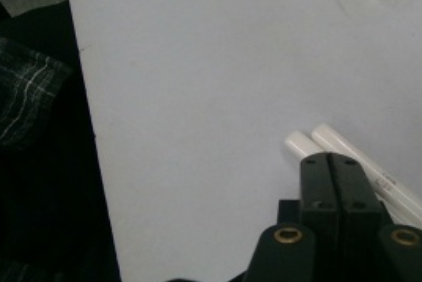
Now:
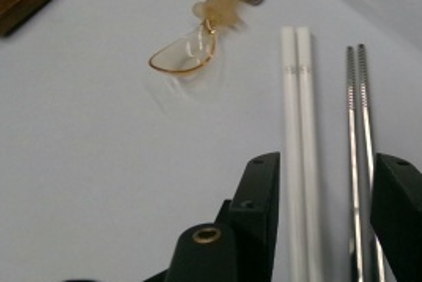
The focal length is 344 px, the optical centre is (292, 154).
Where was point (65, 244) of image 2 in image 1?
[223, 133]
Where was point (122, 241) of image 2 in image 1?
[288, 142]
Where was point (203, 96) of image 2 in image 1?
[394, 2]
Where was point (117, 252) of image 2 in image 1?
[281, 153]
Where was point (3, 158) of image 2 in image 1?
[165, 36]
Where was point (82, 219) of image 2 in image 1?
[244, 111]
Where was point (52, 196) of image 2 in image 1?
[213, 81]
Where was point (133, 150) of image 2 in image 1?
[305, 48]
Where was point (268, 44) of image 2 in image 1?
out of view
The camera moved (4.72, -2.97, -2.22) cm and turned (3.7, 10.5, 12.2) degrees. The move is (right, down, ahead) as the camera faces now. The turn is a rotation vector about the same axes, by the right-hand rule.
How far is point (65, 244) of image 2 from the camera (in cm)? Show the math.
Match in image 1: (223, 133)
Lens distortion: small
With the camera's turn undone = (223, 133) rotated by (-3.7, -10.5, -12.2) degrees = (154, 177)
Parallax in x = 154 - 65 = 89 px
Pixels from centre = 154 - 292 = -138 px
Depth = (focal length * move right - pixels from centre * move ahead) / parallax = (344 * 4.72 - (-138) * (-2.22)) / 89 = (1623.68 - 306.36) / 89 = 1317.32 / 89 = 14.8 cm
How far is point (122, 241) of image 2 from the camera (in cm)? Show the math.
Match in image 1: (288, 142)
Lens distortion: small
With the camera's turn undone = (288, 142) rotated by (-3.7, -10.5, -12.2) degrees = (224, 172)
Parallax in x = 224 - 122 = 102 px
Pixels from centre = 224 - 292 = -68 px
Depth = (focal length * move right - pixels from centre * move ahead) / parallax = (344 * 4.72 - (-68) * (-2.22)) / 102 = (1623.68 - 150.96) / 102 = 1472.72 / 102 = 14.4 cm
